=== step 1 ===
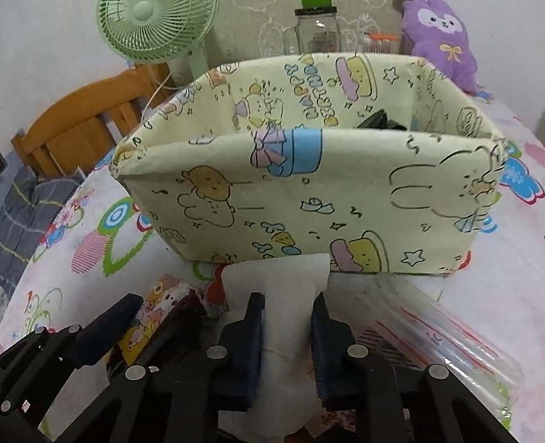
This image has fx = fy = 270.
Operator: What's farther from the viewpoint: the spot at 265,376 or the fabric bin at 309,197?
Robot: fabric bin at 309,197
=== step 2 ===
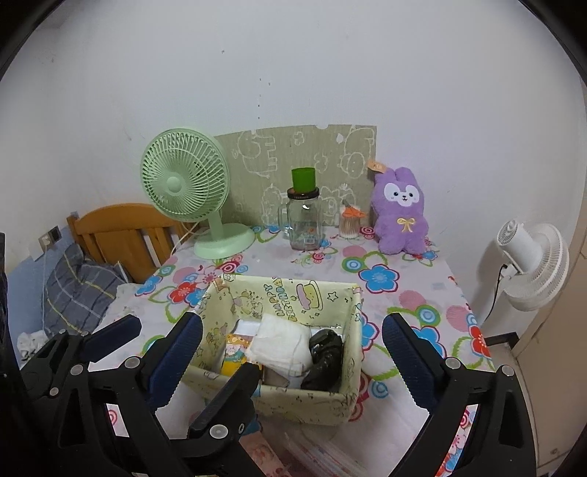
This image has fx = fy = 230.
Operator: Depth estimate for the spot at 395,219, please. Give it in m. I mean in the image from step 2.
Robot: 0.469
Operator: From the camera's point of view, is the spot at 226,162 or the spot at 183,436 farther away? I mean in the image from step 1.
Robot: spot at 226,162
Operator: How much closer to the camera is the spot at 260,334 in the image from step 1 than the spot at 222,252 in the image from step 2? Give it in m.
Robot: 0.450
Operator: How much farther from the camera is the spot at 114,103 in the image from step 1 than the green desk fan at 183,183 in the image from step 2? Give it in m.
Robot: 0.215
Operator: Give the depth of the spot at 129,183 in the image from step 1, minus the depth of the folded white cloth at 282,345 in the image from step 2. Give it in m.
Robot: -0.131
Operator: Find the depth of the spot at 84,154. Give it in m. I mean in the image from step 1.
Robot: 0.767
